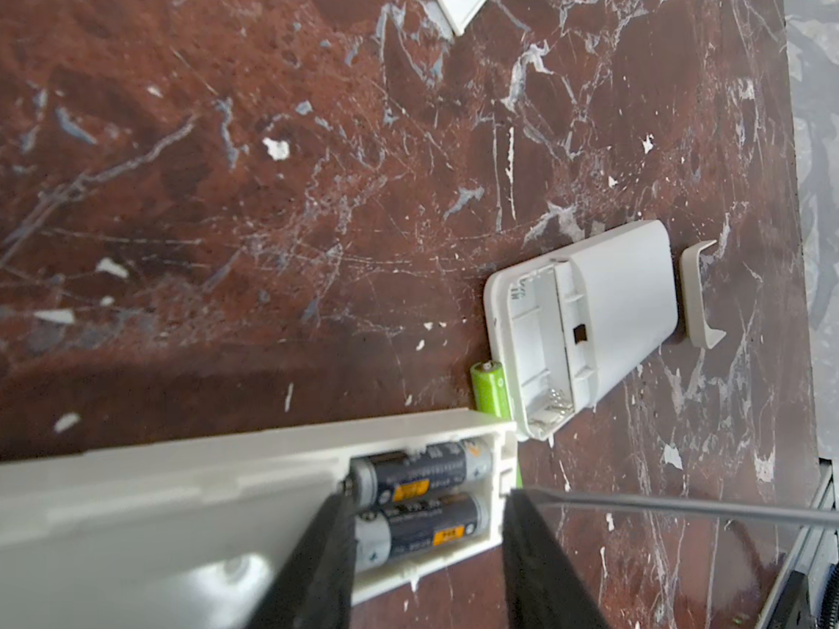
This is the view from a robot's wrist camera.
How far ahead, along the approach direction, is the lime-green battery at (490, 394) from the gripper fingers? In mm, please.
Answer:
About 56 mm
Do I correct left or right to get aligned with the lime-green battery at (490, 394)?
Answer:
Right
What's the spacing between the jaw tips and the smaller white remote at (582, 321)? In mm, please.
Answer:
About 105 mm
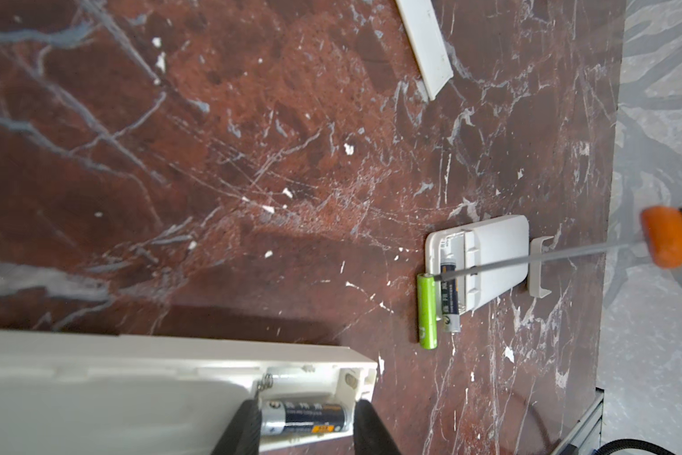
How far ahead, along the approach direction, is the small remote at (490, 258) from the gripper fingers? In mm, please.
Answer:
About 119 mm
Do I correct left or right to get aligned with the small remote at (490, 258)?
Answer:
Right
